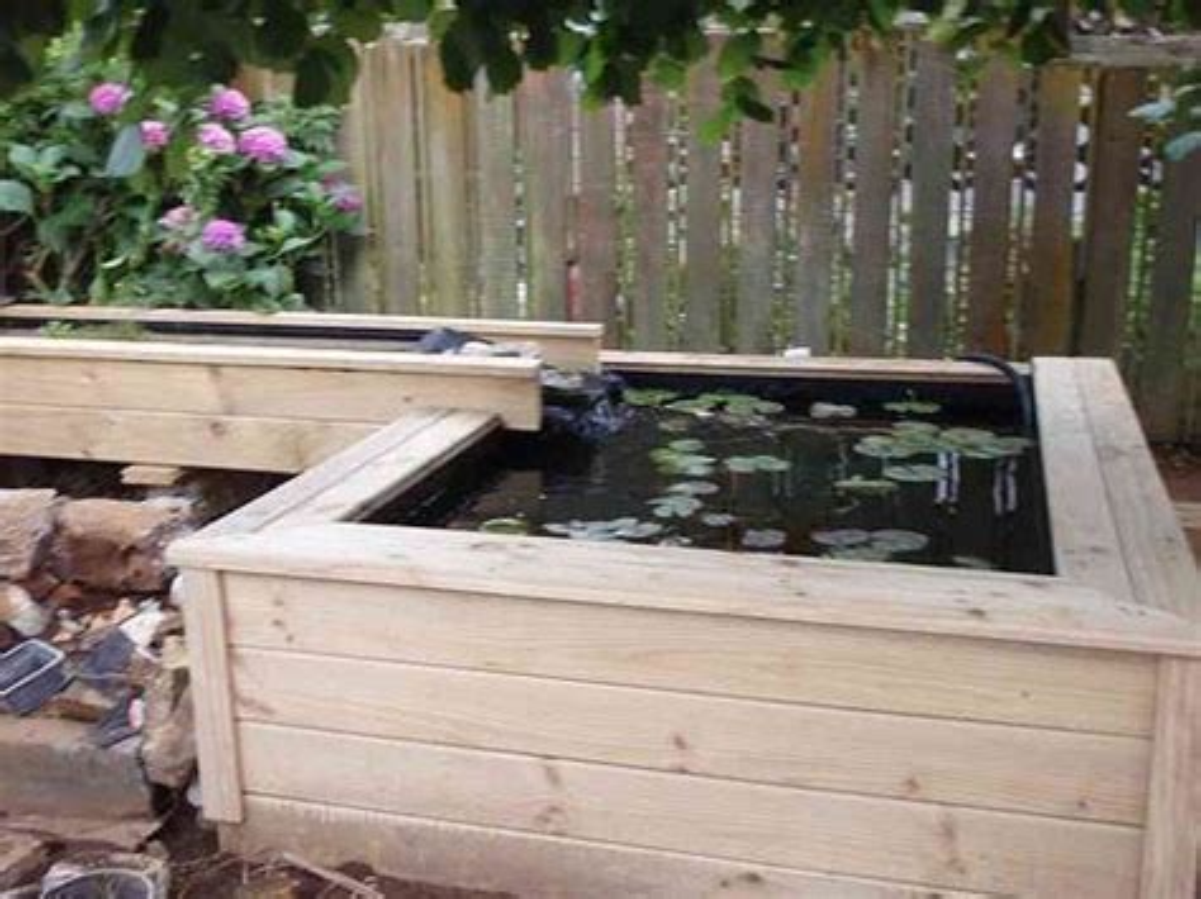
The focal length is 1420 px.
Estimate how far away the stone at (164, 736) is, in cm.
215.6
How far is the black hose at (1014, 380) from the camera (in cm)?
319.9
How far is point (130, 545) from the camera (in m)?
2.545
